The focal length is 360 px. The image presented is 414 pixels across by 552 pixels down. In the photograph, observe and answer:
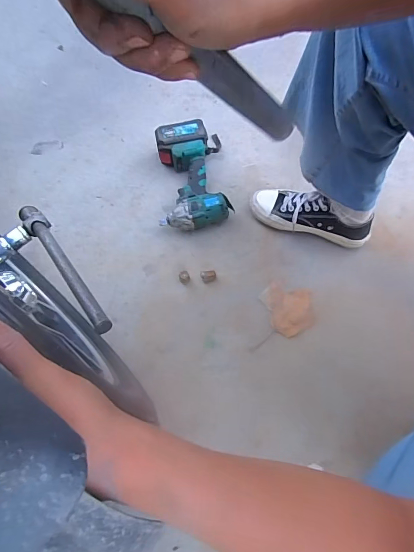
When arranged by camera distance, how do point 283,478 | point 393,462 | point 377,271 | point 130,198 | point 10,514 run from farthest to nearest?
point 130,198
point 377,271
point 393,462
point 283,478
point 10,514

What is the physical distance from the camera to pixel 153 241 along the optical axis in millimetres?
773

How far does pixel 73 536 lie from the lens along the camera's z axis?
0.201 m

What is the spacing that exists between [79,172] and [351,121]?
0.604 m

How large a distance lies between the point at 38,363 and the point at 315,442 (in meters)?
0.536

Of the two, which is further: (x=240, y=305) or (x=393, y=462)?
(x=240, y=305)

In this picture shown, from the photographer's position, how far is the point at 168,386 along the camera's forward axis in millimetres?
641

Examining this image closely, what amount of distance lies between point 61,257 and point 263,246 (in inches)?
18.64

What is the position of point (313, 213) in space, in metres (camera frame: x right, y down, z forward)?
(0.212, -0.126, 0.715)

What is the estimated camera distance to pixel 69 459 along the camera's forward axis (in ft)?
0.575

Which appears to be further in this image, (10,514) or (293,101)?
(293,101)

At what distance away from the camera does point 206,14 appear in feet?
0.546

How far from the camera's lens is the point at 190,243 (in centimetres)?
77.1

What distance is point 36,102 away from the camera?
92.7 cm

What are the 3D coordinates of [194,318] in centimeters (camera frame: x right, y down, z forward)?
(-2.4, 8.2, 69.9)

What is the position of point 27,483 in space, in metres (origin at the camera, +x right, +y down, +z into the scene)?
(-0.080, 0.092, 0.159)

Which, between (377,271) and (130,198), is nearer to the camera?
(377,271)

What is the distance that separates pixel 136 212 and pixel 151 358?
1.091 ft

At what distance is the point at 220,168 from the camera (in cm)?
84.7

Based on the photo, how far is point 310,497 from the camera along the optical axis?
0.247 m

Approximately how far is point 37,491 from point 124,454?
0.061 m

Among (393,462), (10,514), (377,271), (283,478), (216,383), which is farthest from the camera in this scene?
(377,271)

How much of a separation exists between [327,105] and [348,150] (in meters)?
0.077
